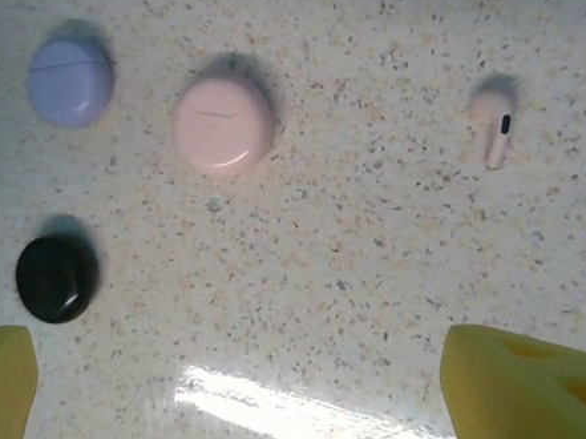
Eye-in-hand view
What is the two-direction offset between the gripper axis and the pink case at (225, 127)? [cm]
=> 0.4 centimetres left / 2.1 centimetres down
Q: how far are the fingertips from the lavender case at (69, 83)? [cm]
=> roughly 21.1 centimetres
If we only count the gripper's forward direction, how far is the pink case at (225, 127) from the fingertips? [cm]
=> roughly 15.3 centimetres
